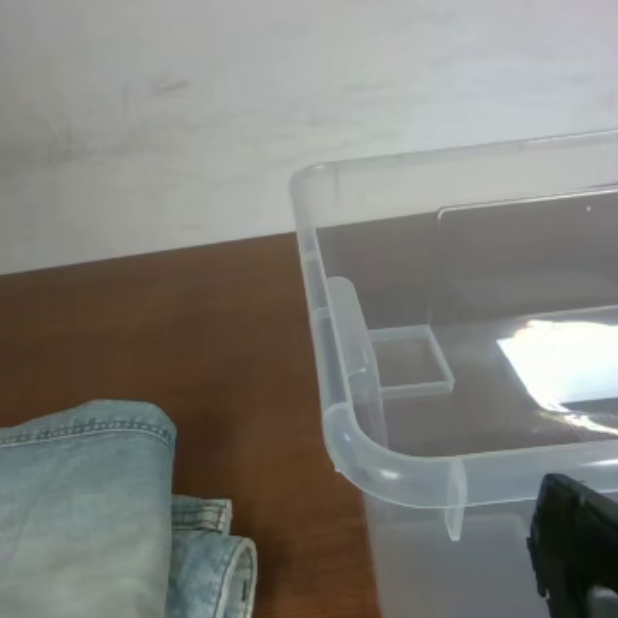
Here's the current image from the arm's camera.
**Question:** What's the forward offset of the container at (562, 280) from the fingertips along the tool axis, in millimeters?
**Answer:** 293 mm.

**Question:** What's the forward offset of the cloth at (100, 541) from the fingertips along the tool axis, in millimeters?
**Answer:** 107 mm.

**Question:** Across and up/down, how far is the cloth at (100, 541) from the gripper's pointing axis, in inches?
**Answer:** 2.9 in left, 5.1 in down.

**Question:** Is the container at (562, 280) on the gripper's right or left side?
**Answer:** Right.

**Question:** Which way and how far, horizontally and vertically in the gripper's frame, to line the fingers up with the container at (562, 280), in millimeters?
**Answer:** 209 mm right, 82 mm down.

